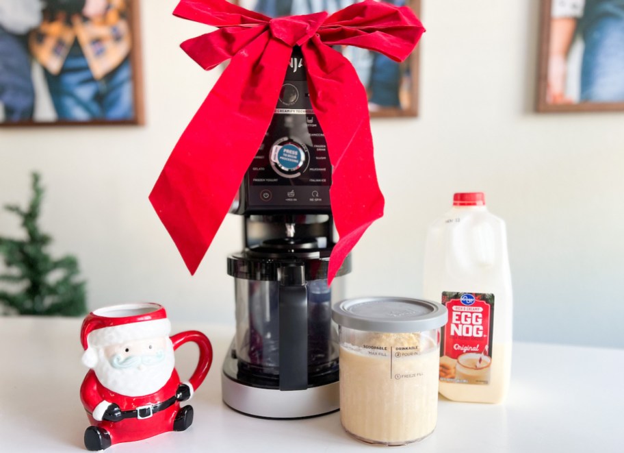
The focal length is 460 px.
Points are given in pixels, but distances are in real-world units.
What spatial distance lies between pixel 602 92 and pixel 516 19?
277mm

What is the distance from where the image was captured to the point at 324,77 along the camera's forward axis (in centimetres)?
52

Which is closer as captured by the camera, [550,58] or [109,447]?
[109,447]

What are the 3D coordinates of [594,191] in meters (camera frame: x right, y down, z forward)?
(0.72, -0.09, 1.18)

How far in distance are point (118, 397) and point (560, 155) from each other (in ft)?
3.77

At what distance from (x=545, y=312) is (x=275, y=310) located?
91cm

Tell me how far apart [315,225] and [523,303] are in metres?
0.83

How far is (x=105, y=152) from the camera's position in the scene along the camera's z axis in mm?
1420

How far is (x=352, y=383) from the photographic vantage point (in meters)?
0.51

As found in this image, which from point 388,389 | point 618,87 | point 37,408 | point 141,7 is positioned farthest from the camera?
point 141,7

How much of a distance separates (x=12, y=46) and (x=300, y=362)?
142 cm

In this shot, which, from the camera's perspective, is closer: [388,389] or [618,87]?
[388,389]

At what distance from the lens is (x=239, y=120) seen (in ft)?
1.66

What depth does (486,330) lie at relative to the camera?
0.58 meters

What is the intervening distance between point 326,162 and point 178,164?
172 mm

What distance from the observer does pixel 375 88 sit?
1.22m

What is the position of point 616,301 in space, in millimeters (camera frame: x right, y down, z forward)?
(786, 192, 1192)

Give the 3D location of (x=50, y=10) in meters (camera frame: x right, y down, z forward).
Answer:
(-0.77, -0.63, 1.36)

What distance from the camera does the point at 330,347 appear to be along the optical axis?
2.03 feet

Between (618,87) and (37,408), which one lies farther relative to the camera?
(618,87)

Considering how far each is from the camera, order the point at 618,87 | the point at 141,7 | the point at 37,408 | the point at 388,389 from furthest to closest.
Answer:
the point at 141,7 > the point at 618,87 > the point at 37,408 > the point at 388,389

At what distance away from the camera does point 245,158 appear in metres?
0.50

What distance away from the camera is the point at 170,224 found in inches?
19.6
